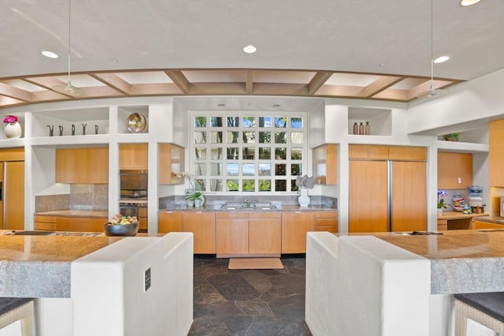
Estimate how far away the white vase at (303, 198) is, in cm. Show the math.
Opposite edges: (303, 187), (303, 207)
True span ≈ 38.3 cm
Span in the image = 207 − 187 = 20 px
Focal length ≈ 240 px
Depth = focal length × true span / span in the image = 240 × 38.3 / 20 = 459.6 cm
